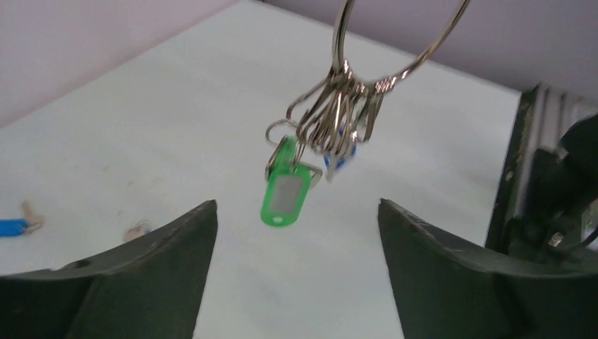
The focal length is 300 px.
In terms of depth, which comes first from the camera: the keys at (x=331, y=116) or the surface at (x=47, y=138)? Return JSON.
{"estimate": "keys at (x=331, y=116)"}
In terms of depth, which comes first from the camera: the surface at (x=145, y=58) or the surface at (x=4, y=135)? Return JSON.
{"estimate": "surface at (x=4, y=135)"}
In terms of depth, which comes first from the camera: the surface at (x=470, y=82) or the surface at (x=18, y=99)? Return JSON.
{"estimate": "surface at (x=18, y=99)"}
